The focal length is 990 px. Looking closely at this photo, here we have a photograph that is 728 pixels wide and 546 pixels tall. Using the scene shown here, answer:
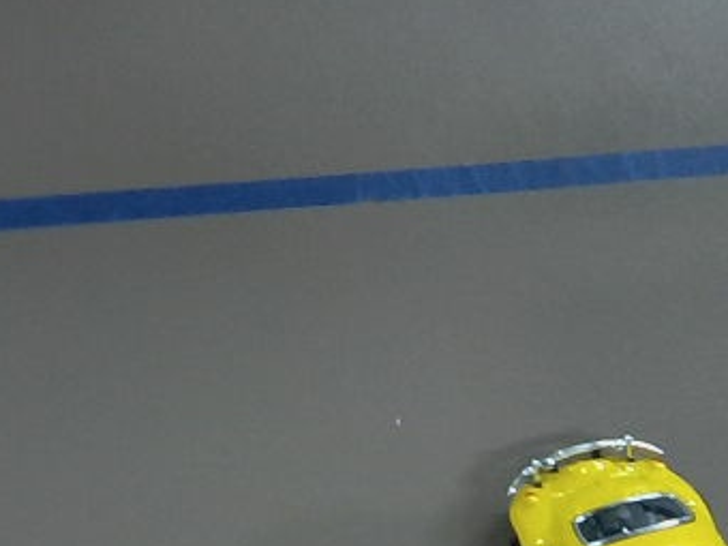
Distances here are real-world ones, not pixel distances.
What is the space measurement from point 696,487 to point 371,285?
102 millimetres

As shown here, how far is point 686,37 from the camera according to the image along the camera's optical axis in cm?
31.5

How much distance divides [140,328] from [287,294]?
41 millimetres

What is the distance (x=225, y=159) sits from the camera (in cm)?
29.0

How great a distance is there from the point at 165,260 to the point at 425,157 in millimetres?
80

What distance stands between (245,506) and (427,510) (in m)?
0.046

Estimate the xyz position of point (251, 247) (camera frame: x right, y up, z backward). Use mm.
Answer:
(-31, 7, -278)

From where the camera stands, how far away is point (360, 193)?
0.287 metres

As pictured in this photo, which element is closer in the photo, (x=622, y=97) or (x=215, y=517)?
(x=215, y=517)

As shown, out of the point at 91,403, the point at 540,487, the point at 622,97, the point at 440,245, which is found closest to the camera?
the point at 540,487

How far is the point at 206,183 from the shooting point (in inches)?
11.29

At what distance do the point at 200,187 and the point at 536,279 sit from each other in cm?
9.9

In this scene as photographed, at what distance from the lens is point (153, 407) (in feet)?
0.841

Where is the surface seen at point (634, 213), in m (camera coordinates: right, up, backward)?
(0.078, 0.017, -0.287)

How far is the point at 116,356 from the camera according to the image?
262 mm

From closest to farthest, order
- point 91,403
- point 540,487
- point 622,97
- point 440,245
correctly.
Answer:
1. point 540,487
2. point 91,403
3. point 440,245
4. point 622,97

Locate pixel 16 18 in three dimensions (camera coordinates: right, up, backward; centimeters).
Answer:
(-10.5, 7.7, -31.0)

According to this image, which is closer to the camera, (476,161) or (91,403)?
(91,403)

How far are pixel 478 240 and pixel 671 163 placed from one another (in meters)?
0.064

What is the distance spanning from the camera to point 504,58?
0.309m

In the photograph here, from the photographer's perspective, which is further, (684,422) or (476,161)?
(476,161)

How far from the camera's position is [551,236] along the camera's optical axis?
0.282 m

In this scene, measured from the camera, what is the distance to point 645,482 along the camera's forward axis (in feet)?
0.735
